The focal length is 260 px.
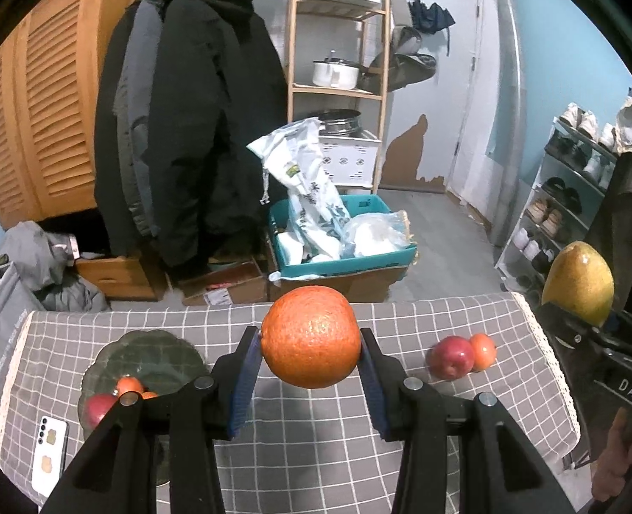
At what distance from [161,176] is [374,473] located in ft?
2.095

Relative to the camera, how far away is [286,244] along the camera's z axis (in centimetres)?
66.7

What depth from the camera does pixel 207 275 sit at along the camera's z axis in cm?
81.6

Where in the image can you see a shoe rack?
[562, 201]

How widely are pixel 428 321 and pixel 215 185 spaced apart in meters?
0.585

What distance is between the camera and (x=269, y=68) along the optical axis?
2.040 feet

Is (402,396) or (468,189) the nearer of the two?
(402,396)

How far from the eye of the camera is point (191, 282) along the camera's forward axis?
807 millimetres

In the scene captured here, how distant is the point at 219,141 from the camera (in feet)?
1.764

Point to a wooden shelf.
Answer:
[334,91]

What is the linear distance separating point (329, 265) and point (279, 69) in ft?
2.099

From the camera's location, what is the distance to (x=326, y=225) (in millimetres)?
643

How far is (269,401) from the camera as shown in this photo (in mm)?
305

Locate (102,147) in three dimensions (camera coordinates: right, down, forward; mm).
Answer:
(-504, -268, 422)

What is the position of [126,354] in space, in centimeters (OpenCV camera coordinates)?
(-31.2, 15.8, 32.2)

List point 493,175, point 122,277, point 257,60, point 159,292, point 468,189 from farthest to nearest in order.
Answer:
point 468,189 > point 493,175 > point 159,292 > point 122,277 > point 257,60

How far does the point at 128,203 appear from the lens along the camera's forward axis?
508 millimetres

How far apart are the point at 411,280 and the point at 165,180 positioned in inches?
38.88

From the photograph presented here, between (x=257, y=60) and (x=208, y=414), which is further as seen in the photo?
(x=257, y=60)
